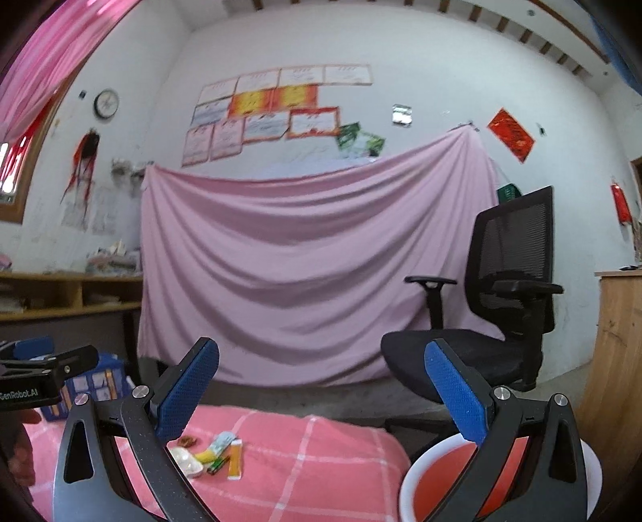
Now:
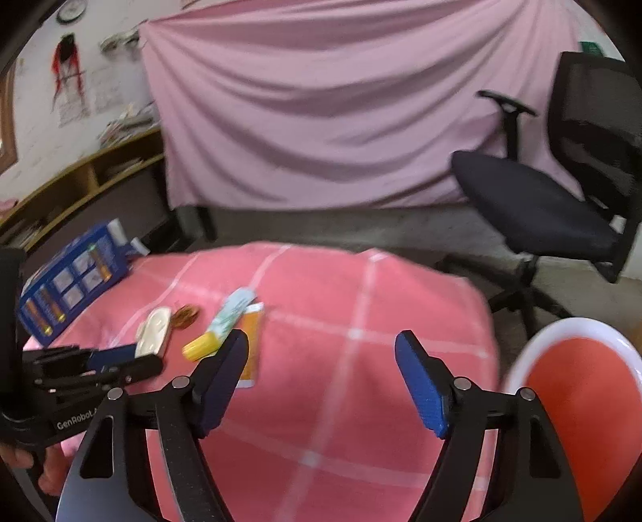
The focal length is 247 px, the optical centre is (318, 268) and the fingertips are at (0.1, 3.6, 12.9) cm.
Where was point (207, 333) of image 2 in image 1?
[206, 451]
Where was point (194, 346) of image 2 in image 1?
[198, 456]
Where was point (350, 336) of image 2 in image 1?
[298, 458]
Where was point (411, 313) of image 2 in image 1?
[335, 446]
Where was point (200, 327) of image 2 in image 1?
[200, 448]
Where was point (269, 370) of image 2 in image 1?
[250, 472]
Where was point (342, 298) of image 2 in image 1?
[292, 440]
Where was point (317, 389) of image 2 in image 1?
[280, 481]
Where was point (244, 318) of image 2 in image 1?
[231, 447]
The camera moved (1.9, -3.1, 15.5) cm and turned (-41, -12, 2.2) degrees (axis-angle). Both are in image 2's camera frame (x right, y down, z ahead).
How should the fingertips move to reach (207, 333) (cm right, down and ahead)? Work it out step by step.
In image 1: (206, 451)
Lens distortion: too large to triangulate
Estimated depth ≈ 17.6 cm
Right of the camera ≈ -8.8 cm
Down from the camera ≈ 5.1 cm
Offset = (right, down, depth) − fingertips = (-8.8, 5.1, 17.6) − (0.1, 3.6, 12.9) = (-8.9, 1.5, 4.7) cm
If I closed now, would that point be between the fingertips? no
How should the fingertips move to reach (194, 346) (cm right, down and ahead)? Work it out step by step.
In image 1: (198, 456)
Lens distortion: too large to triangulate
Estimated depth ≈ 16.9 cm
Right of the camera ≈ -9.7 cm
Down from the camera ≈ 6.1 cm
Offset = (right, down, depth) − fingertips = (-9.7, 6.1, 16.9) − (0.1, 3.6, 12.9) = (-9.8, 2.5, 4.0) cm
If I closed now, would that point be between the fingertips? no
